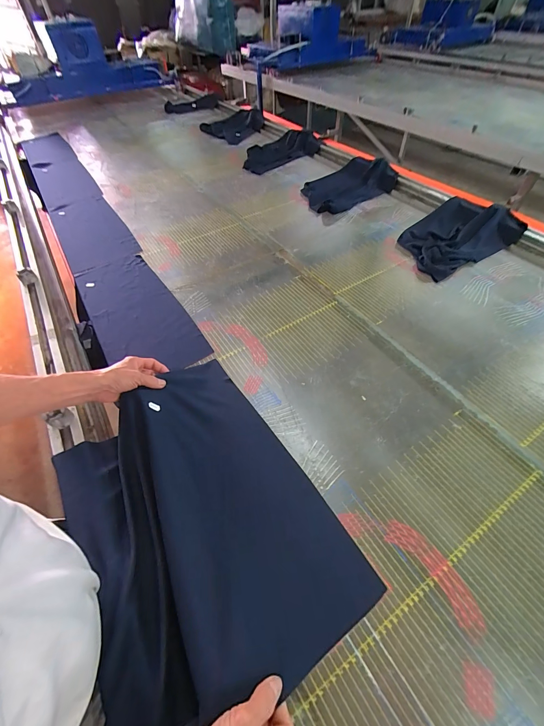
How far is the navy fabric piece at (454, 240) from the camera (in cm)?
90.0
